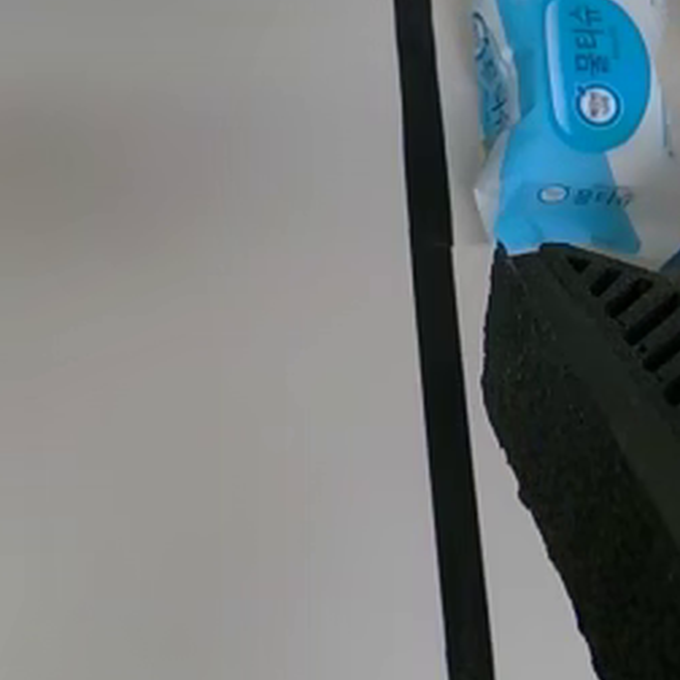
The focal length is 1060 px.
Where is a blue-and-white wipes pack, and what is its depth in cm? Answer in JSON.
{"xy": [565, 33], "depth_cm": 44.6}
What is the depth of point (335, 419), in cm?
44.0
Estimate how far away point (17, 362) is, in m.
0.448
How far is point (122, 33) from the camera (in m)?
0.519
